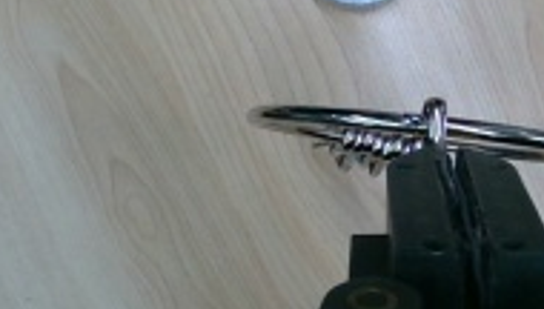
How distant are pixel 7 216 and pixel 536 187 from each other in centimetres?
27.6

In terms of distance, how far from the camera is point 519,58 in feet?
1.033

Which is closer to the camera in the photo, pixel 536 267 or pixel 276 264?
pixel 536 267

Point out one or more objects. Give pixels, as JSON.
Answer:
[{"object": "key ring", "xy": [425, 133]}]

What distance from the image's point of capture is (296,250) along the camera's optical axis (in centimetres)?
32.9

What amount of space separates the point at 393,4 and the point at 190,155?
133 mm

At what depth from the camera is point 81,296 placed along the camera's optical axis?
0.342 meters

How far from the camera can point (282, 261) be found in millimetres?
330

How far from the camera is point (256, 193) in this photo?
33.1 centimetres

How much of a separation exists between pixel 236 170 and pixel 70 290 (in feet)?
0.344

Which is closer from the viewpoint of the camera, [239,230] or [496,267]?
[496,267]

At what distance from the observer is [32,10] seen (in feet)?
1.132

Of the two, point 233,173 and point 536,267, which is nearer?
point 536,267

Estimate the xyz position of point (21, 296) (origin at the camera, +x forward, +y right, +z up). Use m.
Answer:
(0.346, -0.125, -0.073)

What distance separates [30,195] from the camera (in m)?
0.345

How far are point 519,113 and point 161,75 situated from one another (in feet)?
0.619

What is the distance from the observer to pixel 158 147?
13.28 inches

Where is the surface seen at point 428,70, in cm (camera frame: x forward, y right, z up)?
(32.1, 8.3, 4.5)
